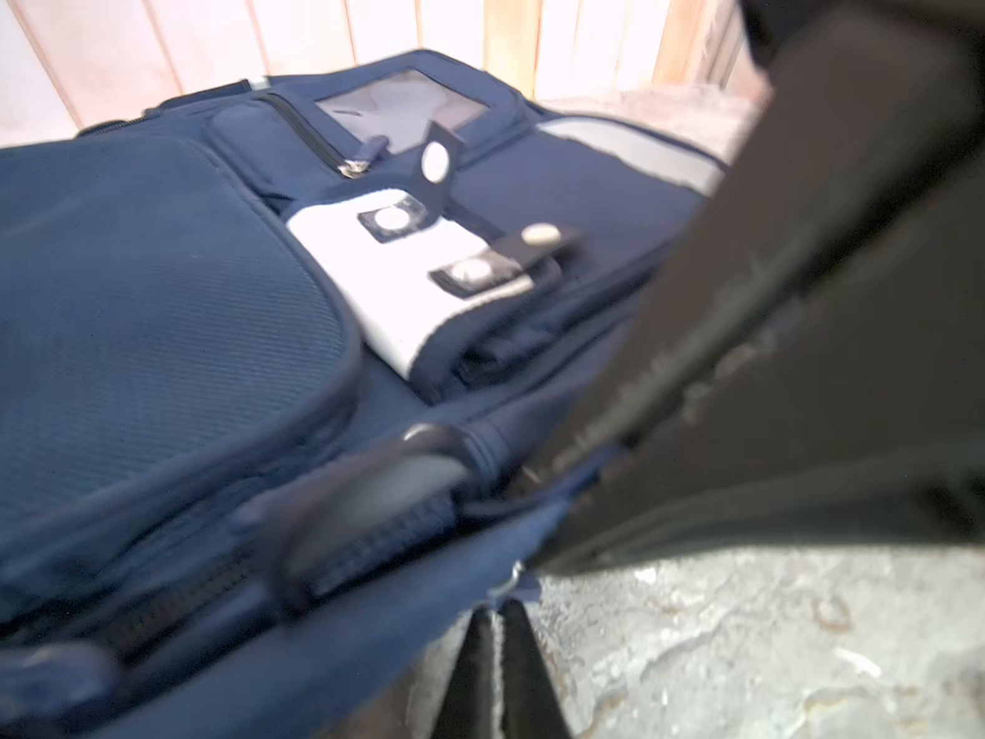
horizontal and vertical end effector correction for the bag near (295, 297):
64 millimeters to the left, then 51 millimeters up
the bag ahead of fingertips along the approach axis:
72 millimeters
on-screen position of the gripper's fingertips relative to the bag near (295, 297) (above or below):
below
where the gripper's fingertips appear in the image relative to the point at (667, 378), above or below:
below
